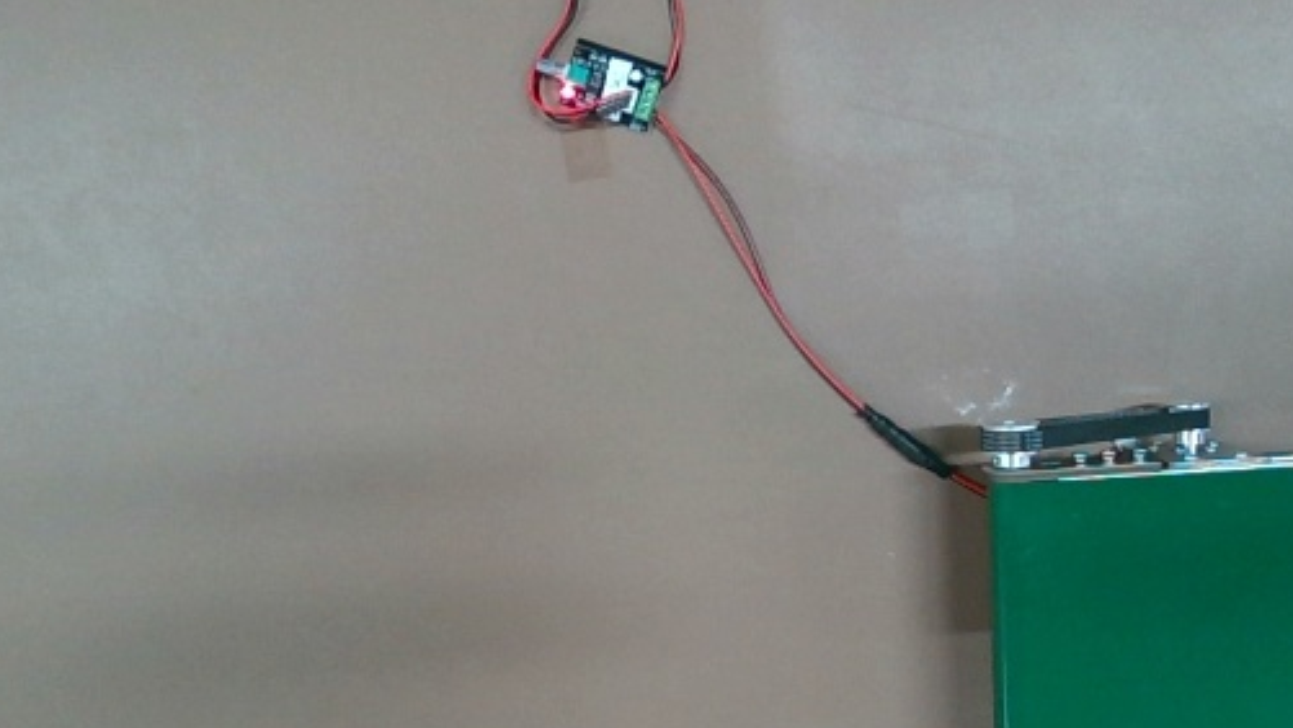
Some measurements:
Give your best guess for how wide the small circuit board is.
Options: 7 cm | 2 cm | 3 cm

3 cm

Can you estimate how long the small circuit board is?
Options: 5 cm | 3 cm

5 cm

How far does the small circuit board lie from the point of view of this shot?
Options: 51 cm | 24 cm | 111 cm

51 cm

